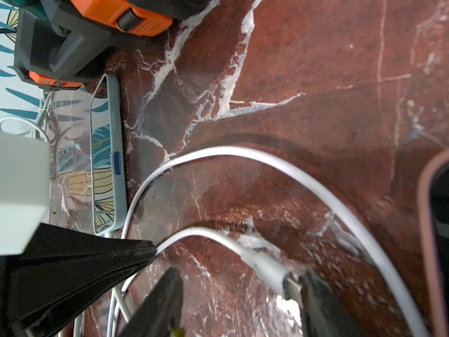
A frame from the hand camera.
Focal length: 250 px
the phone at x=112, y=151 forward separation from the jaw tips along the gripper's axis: 5.5 inches
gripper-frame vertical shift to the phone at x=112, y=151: down 1.0 inches
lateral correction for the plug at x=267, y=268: right
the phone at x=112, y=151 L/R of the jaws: left
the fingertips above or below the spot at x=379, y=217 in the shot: below
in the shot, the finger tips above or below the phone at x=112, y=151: below
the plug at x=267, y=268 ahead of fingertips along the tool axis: 0.4 inches
